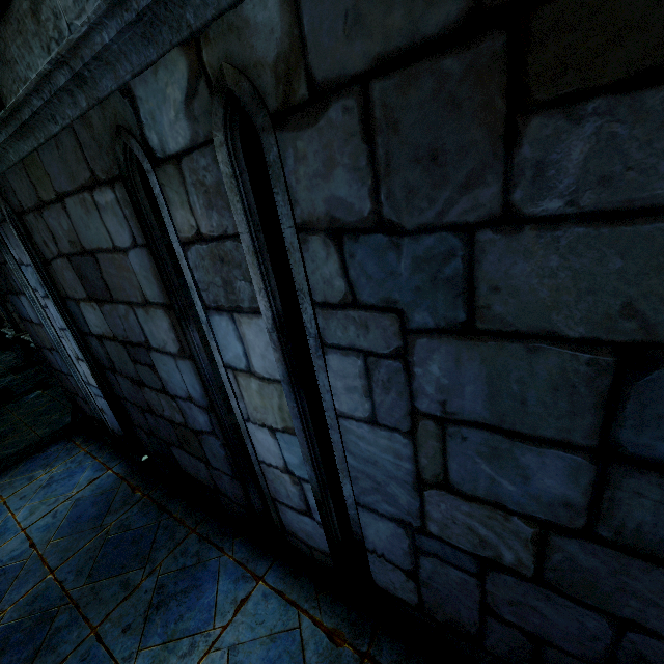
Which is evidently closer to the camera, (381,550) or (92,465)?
(381,550)

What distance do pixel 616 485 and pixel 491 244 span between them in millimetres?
1016

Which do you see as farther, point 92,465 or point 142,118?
point 92,465

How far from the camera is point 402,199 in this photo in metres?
1.21

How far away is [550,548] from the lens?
1522 millimetres

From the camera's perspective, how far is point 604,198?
92cm

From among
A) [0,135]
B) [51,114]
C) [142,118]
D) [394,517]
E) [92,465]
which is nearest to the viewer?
[142,118]

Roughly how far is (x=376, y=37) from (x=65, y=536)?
5578 mm

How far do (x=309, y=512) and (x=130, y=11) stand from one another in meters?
3.20

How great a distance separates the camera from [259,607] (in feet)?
9.55

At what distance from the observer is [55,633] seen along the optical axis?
3.02 metres

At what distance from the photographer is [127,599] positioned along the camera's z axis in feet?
10.4

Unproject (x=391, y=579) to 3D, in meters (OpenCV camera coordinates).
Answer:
(0.44, 1.82, 2.44)

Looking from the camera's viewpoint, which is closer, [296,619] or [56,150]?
[56,150]

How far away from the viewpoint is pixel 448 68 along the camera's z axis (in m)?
0.98

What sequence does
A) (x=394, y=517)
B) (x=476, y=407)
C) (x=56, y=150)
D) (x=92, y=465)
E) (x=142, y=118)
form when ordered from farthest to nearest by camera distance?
(x=92, y=465), (x=56, y=150), (x=394, y=517), (x=142, y=118), (x=476, y=407)

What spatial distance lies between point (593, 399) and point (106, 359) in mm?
4519

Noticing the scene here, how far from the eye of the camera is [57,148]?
96.1 inches

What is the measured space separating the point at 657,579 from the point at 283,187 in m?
2.20

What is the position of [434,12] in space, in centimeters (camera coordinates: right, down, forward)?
(29, -90, 94)

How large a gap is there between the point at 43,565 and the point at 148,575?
4.56 feet

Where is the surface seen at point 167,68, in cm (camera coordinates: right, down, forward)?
(-77, -123, 156)

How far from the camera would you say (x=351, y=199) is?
1.33 meters
